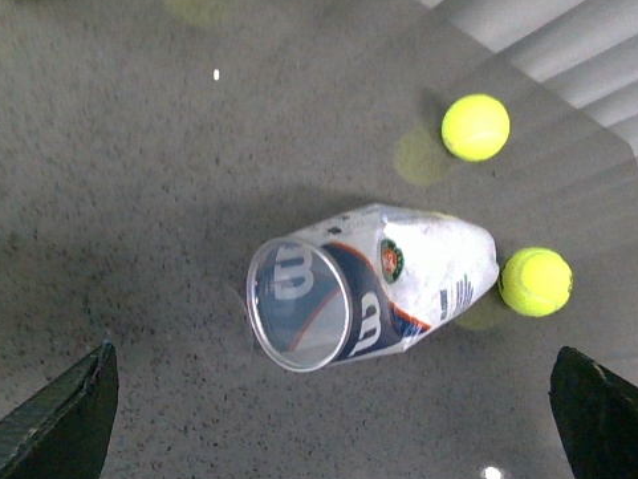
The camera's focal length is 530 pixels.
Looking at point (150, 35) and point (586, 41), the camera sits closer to point (150, 35).
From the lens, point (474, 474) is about 421 millimetres away.
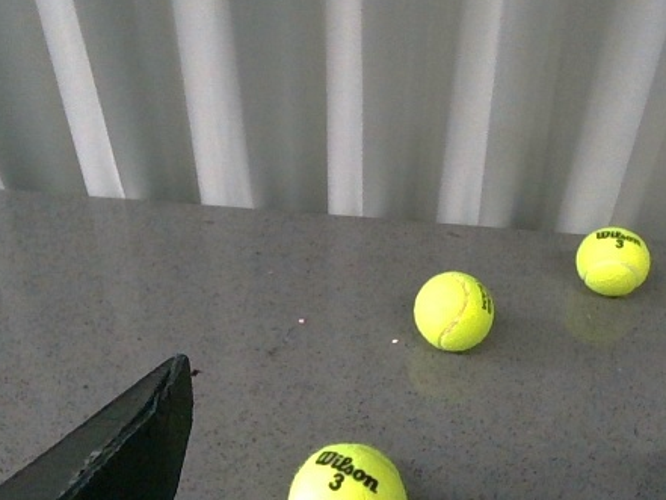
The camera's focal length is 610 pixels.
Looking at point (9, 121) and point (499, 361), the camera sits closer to point (499, 361).
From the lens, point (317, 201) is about 743 millimetres away.
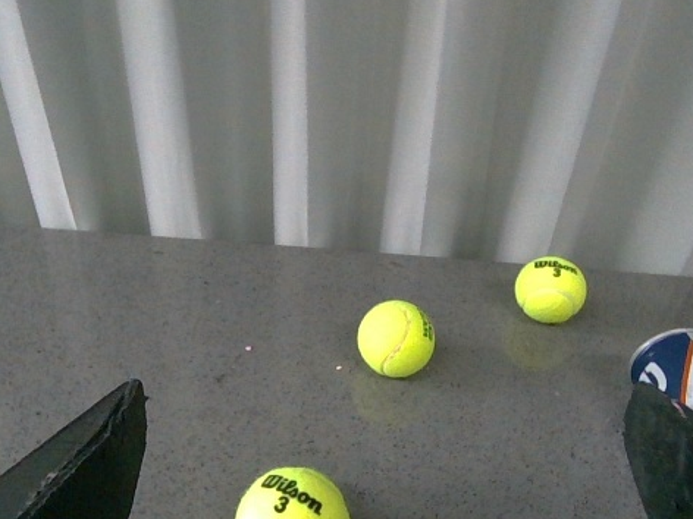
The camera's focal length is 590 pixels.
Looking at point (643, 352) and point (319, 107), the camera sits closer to point (643, 352).
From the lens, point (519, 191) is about 685 millimetres away.
